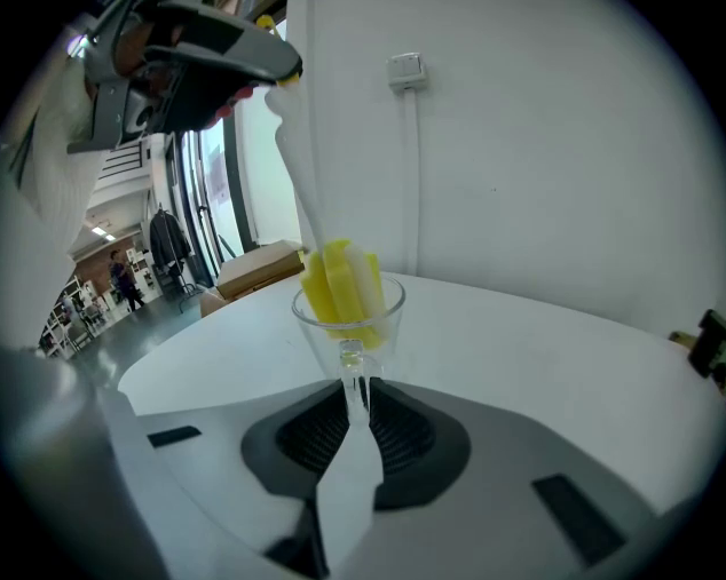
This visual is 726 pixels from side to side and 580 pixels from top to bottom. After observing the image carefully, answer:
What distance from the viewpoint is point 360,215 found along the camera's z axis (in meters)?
0.44

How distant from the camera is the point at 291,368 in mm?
184

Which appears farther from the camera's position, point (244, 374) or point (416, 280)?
point (416, 280)

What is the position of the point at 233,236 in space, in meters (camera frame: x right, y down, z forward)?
(-1.124, -0.473, 1.257)

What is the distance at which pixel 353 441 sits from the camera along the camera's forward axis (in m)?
0.11

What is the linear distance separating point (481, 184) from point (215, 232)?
216.2 centimetres

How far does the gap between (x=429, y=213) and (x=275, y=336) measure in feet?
1.30

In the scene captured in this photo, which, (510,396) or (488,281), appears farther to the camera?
(488,281)

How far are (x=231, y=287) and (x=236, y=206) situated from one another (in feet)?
3.56

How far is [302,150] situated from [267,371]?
0.54 meters

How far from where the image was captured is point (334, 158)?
39.4 cm

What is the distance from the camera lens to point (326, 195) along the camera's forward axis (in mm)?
448

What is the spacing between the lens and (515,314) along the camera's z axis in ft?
0.76

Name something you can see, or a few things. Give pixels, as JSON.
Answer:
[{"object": "white table", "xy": [547, 365]}, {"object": "clear glass cup", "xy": [349, 314]}]

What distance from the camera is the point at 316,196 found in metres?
0.45

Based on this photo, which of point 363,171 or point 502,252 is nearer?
point 502,252

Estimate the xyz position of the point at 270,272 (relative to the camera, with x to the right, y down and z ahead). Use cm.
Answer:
(-25.8, -4.9, 44.8)

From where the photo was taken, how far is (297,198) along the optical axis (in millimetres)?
474
